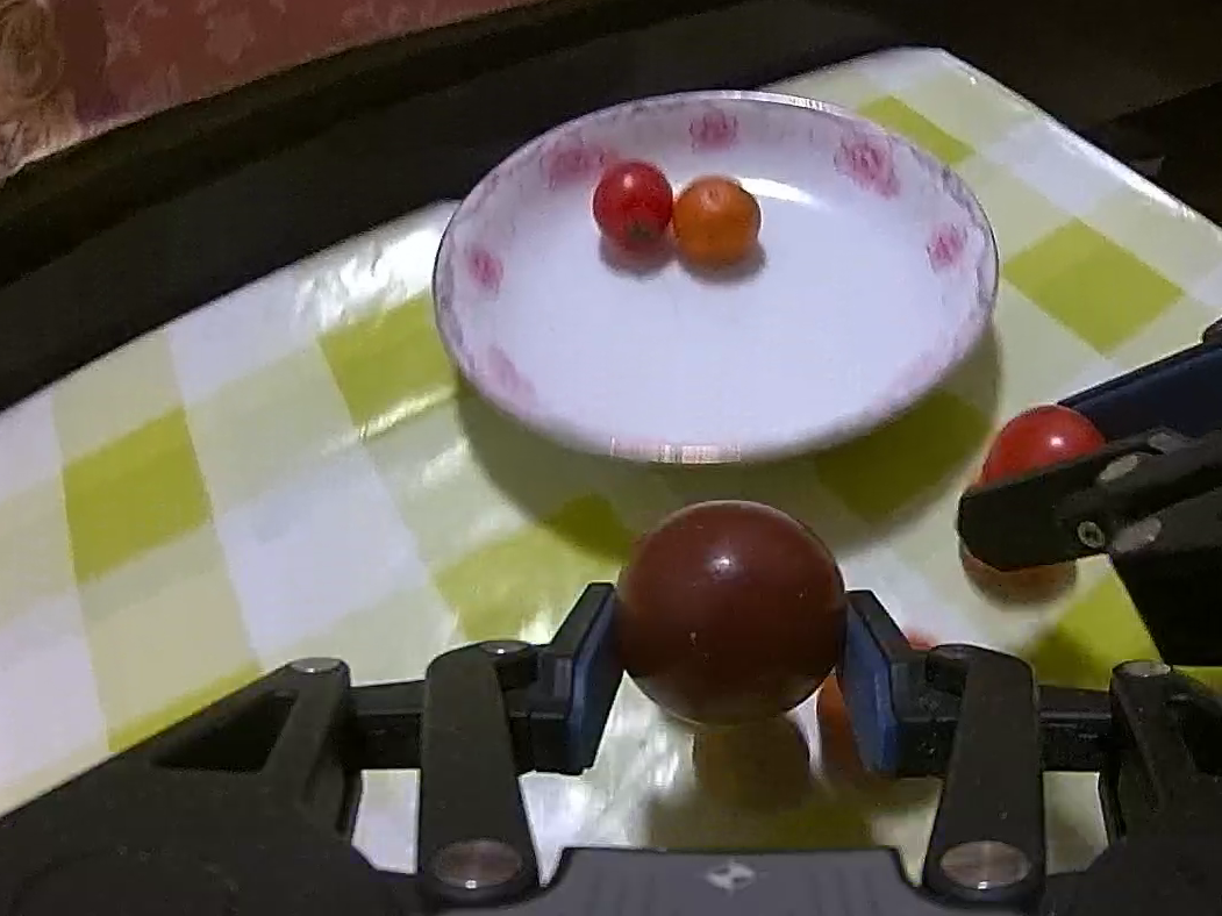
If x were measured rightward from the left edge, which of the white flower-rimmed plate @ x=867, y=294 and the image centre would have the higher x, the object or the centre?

The object.

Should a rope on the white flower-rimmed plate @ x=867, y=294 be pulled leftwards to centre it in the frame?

Yes.

